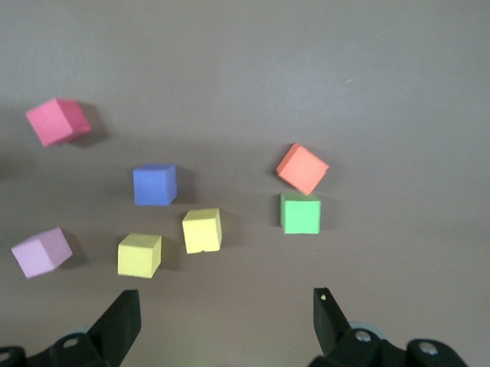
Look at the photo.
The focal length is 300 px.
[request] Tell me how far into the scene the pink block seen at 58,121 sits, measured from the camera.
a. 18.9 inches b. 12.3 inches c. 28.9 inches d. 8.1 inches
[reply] a
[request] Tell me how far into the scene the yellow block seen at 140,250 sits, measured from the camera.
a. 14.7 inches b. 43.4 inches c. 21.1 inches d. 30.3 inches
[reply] c
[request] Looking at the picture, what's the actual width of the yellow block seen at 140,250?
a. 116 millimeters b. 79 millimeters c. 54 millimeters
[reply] b
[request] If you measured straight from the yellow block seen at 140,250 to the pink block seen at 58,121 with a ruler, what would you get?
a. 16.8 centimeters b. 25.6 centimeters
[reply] b
